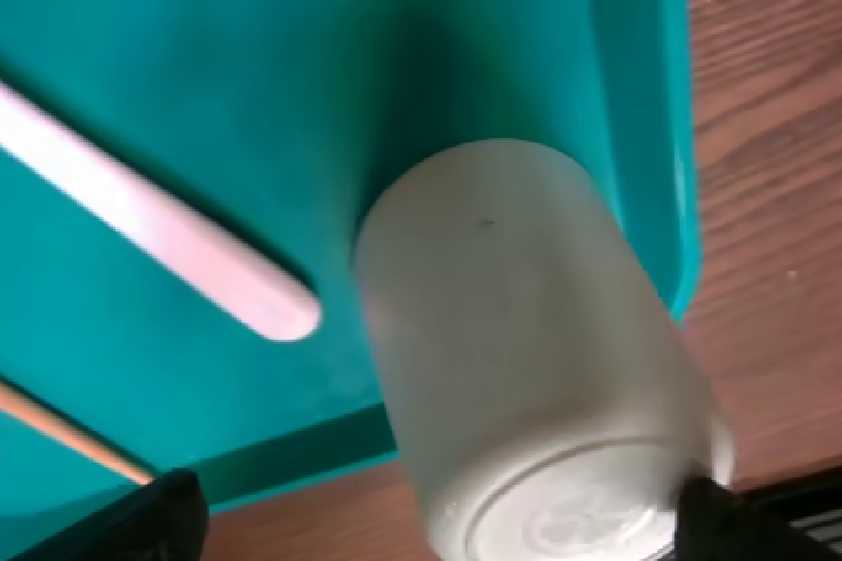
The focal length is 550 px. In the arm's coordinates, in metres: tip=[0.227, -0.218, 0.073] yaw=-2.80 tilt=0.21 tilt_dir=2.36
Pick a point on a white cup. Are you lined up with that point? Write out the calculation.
White cup: pixel (554, 418)
Spot straight below the gripper: (437, 498)
Error right in the picture ≈ 0.019 m
Error up in the picture ≈ 0.018 m
Picture right, in the arm's axes = (cos(yaw), sin(yaw)) = (cos(-2.80), sin(-2.80)) = (-0.942, -0.335)
Picture up, in the arm's axes = (-sin(yaw), cos(yaw)) = (0.335, -0.942)
Move = error right × picture right + error up × picture up = 0.019 × (-0.942, -0.335) + 0.018 × (0.335, -0.942) = (-0.012, -0.023) m
Target = tip + move = (0.227, -0.218) + (-0.012, -0.023) = (0.215, -0.241) m
Distance to move = √((-0.012)² + (-0.023)²) = 0.026 m
Lined up (within 0.02 m)? 0.026 ≥ 0.02, so no
